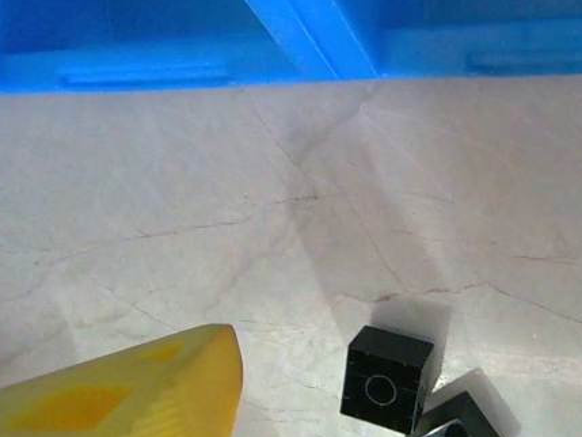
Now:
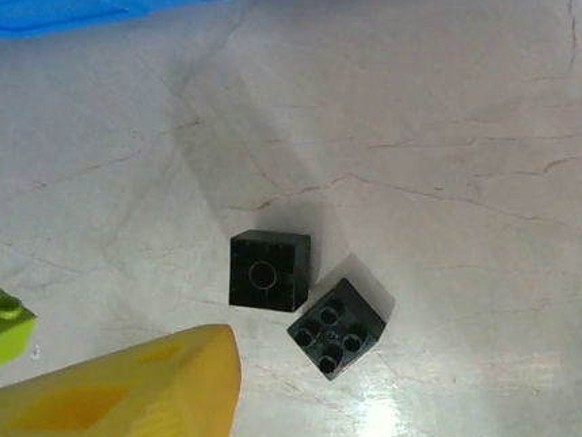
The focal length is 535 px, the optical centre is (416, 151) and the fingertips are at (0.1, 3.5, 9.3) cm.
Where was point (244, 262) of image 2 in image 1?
[361, 372]
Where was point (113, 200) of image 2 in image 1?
[218, 263]
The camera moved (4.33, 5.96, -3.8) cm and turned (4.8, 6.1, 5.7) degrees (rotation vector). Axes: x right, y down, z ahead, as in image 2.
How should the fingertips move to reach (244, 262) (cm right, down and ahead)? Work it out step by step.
Same point in image 1: (361, 372)
Lens distortion: small
Corrected for the turn = (361, 372) rotated by (-4.8, -6.1, -5.7) degrees = (325, 438)
Shift in y = 438 - 262 = 176 px
Pixels from centre = 438 - 151 = 287 px
Depth = (focal length * move down - pixels from centre * move ahead) / shift = (535 * 5.96 - 287 * (-3.8)) / 176 = (3188.6 - (-1090.6)) / 176 = 4279.2 / 176 = 24.3 cm
Right of the camera = (x - centre x) * depth / focal length = (244 - 416) * 24.3 / 535 = -7.8 cm
Down from the camera = (y - centre y) * depth / focal length = (262 - 151) * 24.3 / 535 = 5.0 cm
From the fingertips = (right, down, depth) - fingertips = (-7.8, 5.0, 24.3) - (0.1, 3.5, 9.3) = (-7.9, 1.5, 15.0) cm
Between the fingers? no
